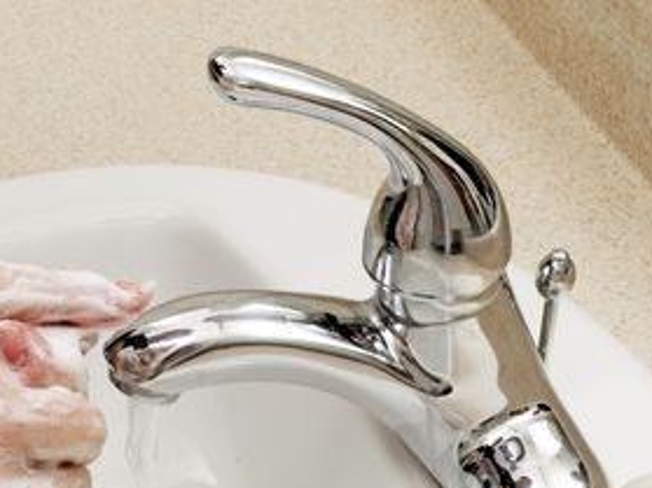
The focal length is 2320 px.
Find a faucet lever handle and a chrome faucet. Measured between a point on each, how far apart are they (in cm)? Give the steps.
Faucet lever handle: pixel (412, 190), depth ~ 71.8 cm
Chrome faucet: pixel (396, 335), depth ~ 75.0 cm
Difference in the image plane ~ 4.4 cm
Depth difference = 75.0 - 71.8 = 3.2 cm
Total distance = sqrt(difference in the image plane**2 + depth difference**2) = sqrt(4.4**2 + 3.2**2) = 5.4 cm
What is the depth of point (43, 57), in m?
1.066
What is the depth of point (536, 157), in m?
0.962
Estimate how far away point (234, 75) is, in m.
0.684
